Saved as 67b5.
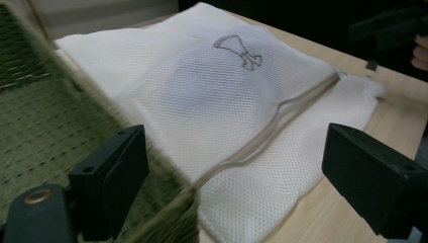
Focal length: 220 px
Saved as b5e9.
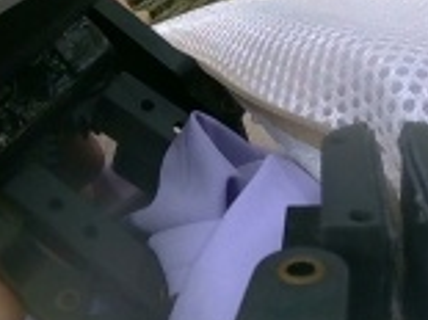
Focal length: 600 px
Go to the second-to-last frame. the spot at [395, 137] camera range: 0.329 m.
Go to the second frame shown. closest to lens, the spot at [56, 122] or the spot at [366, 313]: The spot at [366, 313].
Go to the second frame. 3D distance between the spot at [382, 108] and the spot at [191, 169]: 0.057 m.
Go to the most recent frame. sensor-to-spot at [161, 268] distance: 0.154 m.
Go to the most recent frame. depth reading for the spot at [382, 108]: 0.115 m.
